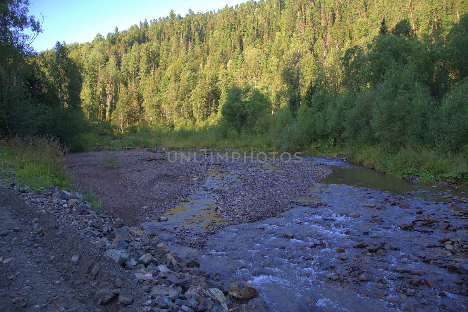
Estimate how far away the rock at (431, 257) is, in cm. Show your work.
Opposite edges: (424, 260), (437, 256)
Physical span ≈ 36.1 cm
Apparent span = sqrt((437 - 424)^2 + (260 - 256)^2) = 14 px
Focal length ≈ 270 px
Distance from the camera = focal length * physical span / apparent span = 270 * 36.1 / 14 = 696.2 cm
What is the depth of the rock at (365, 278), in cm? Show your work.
Opposite edges: (358, 277), (372, 277)
Physical span ≈ 33.1 cm
Apparent span = 372 - 358 = 14 px
Distance from the camera = focal length * physical span / apparent span = 270 * 33.1 / 14 = 638.4 cm
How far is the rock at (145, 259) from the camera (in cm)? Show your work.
Opposite edges: (138, 259), (151, 258)
Physical span ≈ 27.9 cm
Apparent span = sqrt((151 - 138)^2 + (259 - 258)^2) = 13 px
Distance from the camera = focal length * physical span / apparent span = 270 * 27.9 / 13 = 579.5 cm
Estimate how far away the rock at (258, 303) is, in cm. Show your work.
Opposite edges: (247, 302), (265, 303)
Physical span ≈ 36.6 cm
Apparent span = sqrt((265 - 247)^2 + (303 - 302)^2) = 18 px
Distance from the camera = focal length * physical span / apparent span = 270 * 36.6 / 18 = 549.0 cm
